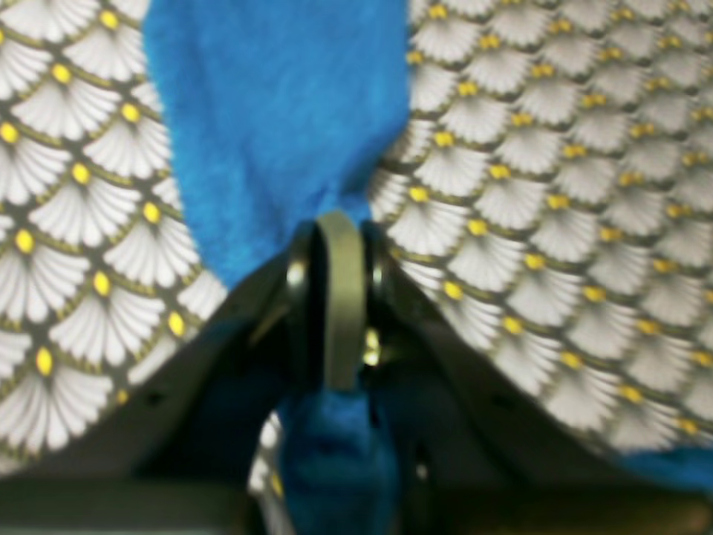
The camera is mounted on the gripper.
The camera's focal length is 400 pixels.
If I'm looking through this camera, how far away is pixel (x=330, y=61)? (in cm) Roughly 15.6 centimetres from the viewpoint.
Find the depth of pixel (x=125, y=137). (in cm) 13.4 centimetres from the camera.
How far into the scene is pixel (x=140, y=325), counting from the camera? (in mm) Depth: 122 millimetres.
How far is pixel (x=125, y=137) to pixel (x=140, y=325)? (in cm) The distance is about 6.6 centimetres.
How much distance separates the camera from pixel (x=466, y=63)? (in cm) Roughly 17.4 centimetres from the viewpoint.
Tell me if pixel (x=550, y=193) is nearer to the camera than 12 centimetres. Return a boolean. False
